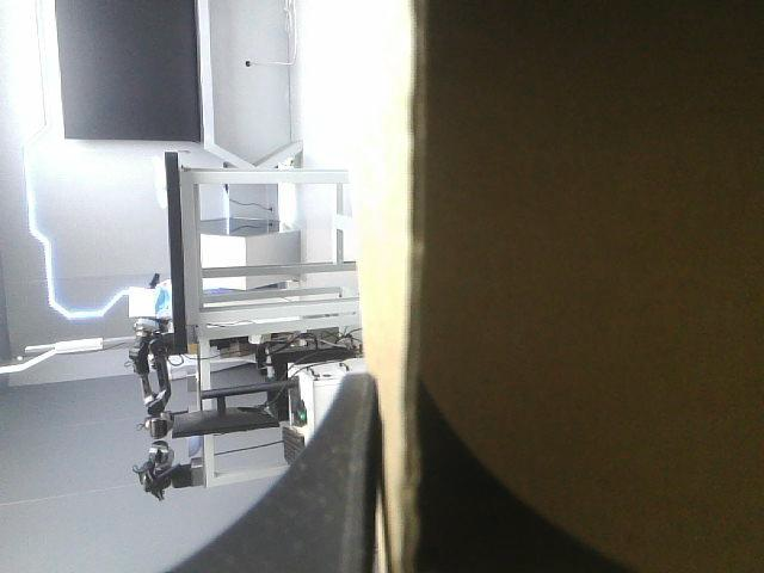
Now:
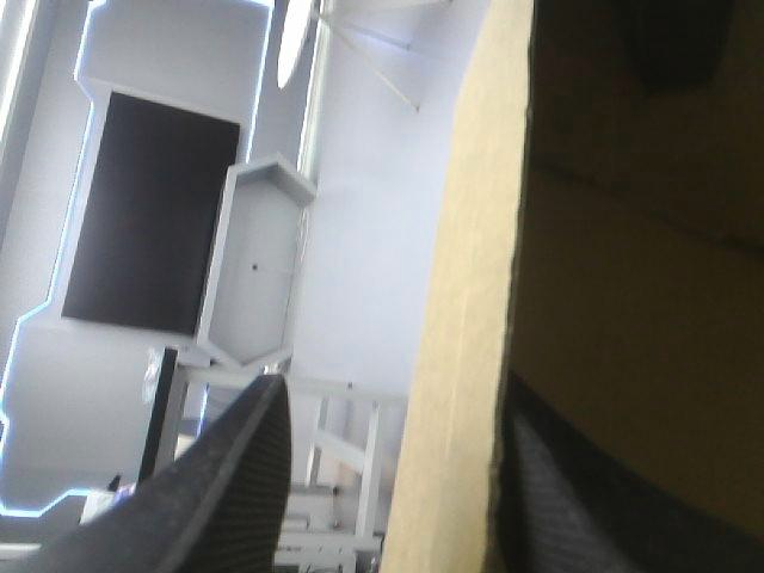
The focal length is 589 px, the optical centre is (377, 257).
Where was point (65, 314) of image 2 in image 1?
[67, 136]
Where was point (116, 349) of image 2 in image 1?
[127, 163]
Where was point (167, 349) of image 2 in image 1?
[167, 152]
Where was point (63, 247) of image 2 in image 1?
[44, 63]
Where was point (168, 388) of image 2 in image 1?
[178, 191]
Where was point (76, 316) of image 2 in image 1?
[79, 137]
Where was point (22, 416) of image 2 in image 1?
[56, 233]
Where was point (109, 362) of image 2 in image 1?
[124, 177]
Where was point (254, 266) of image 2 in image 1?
[247, 63]
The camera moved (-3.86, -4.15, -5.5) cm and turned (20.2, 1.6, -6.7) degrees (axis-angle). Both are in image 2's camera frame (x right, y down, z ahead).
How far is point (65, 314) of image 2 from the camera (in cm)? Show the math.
In image 1: (67, 136)
Lens distortion: small
Without the rotation = (67, 136) rotated by (-20.2, -1.6, 6.7) degrees = (56, 309)
Parallax in x = 56 - 65 = -9 px, too small to triangulate
Depth: about 445.7 cm
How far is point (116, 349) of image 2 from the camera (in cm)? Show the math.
In image 1: (127, 163)
Lens distortion: small
Without the rotation = (127, 163) rotated by (-20.2, -1.6, 6.7) degrees = (108, 342)
Parallax in x = 108 - 116 = -8 px, too small to triangulate
Depth: about 448.3 cm
